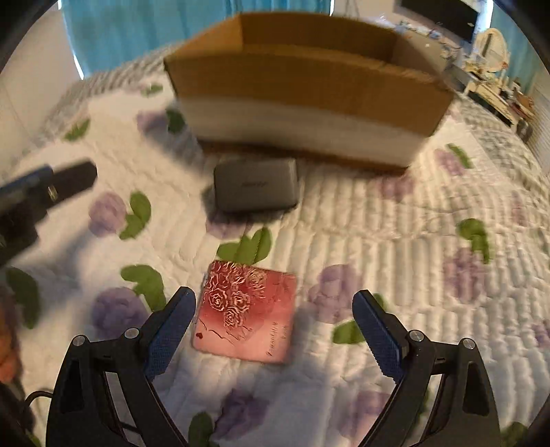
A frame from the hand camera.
> How much deeper does point 293,181 sit in the image than point 215,333 in cm? Number only.
3.2
> Is point 170,373 at less than 8 centimeters from the camera? Answer yes or no.
no
> Is point 147,306 or point 299,407 the nearer one?
point 299,407
> From this vantage point, how far off is point 234,394 in cm? Number only.
10.9
> What's the length of the vector from point 147,306 to point 234,394 in cm? Number only.
8.7
> Is point 221,345 less than 6 centimeters out from the lens? Answer yes or no.
no
